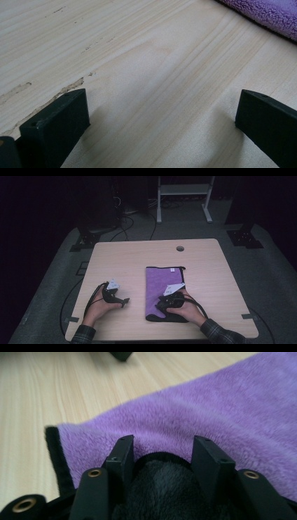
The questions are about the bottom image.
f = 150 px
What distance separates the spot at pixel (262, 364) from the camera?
I'd estimate 14.5 cm.
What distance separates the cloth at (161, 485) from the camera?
I'd estimate 8.5 cm.
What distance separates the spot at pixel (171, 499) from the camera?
I'd estimate 8.1 cm.
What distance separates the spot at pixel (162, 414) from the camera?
I'd estimate 11.3 cm.
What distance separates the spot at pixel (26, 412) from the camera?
I'd estimate 16.2 cm.
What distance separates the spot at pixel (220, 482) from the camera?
I'd estimate 6.7 cm.
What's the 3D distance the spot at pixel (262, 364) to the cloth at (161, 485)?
Close to 15.2 cm.
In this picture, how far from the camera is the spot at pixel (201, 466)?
It's 8.1 cm away.
